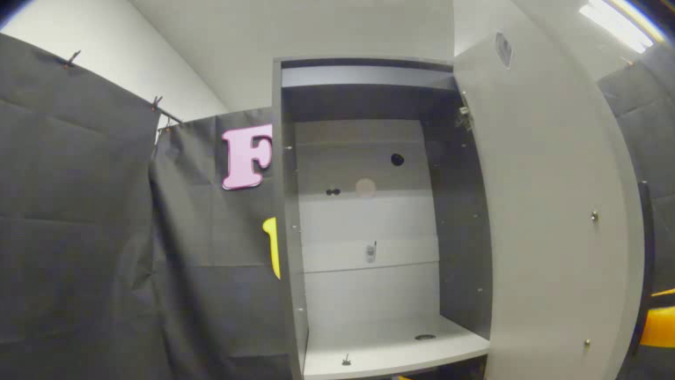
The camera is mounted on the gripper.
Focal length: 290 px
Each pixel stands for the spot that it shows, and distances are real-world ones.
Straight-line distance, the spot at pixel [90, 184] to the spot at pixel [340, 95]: 92 centimeters.
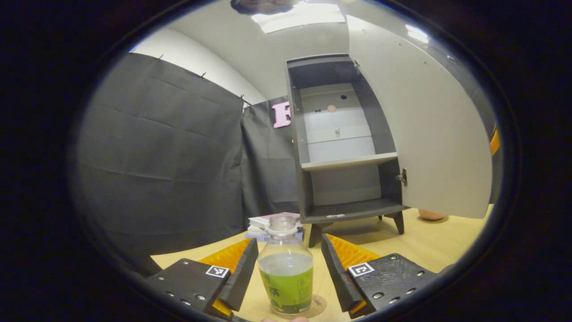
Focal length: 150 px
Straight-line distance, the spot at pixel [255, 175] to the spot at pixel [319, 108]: 80 centimeters.
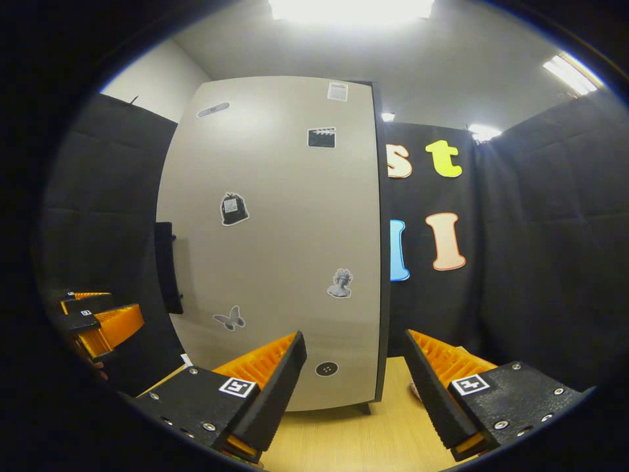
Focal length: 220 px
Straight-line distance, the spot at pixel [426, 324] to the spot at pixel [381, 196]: 76 centimeters.
